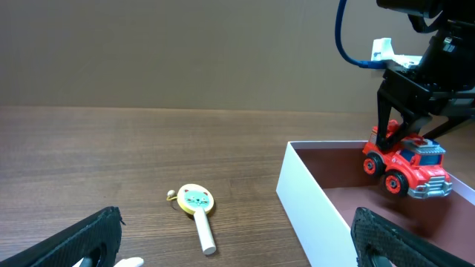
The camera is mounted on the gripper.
An arrow drawn on the photo from the cat-faced rattle to the red plastic toy truck points which way horizontally, left or right?
=> right
To decrease the gap between the cat-faced rattle and the red plastic toy truck by moving only the cat-faced rattle, do I sweep it right or left in the image?
=> right
